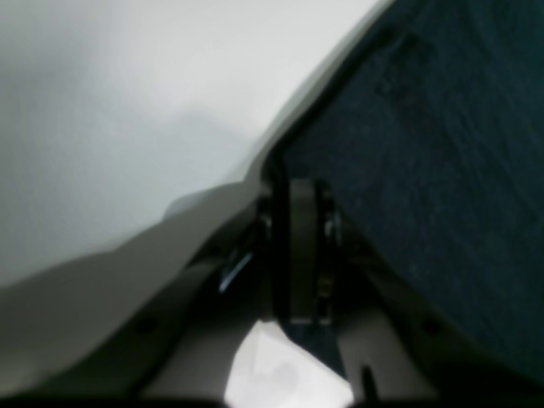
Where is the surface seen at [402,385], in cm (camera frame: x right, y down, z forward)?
(2.4, 3.3, 5.8)

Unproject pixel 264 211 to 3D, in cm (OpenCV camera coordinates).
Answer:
(-0.2, 0.2, 9.8)

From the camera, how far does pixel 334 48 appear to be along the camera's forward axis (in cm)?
14.5

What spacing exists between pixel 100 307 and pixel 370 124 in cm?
12.5

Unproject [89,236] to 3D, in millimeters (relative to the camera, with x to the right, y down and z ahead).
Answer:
(-54, 10, 102)

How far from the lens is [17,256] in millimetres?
95

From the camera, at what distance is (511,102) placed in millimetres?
187

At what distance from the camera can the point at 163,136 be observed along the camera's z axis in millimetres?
114

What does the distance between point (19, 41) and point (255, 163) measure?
0.262 ft

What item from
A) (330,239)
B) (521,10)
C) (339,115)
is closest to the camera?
(330,239)

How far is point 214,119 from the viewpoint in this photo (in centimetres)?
12.1

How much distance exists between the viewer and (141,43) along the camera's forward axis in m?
0.115

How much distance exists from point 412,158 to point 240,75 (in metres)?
0.089

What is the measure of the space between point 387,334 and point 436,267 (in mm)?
108

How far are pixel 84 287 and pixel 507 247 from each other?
0.648 feet

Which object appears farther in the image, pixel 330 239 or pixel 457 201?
pixel 457 201

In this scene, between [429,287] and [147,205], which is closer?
[147,205]

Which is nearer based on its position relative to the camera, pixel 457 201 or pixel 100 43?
pixel 100 43

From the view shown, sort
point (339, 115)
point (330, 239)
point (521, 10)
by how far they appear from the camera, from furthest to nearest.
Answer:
point (521, 10) > point (339, 115) > point (330, 239)

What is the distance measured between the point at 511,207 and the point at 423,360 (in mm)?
167

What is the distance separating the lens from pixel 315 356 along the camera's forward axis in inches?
4.98

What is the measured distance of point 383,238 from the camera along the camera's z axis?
144mm

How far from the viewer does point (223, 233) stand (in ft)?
0.300
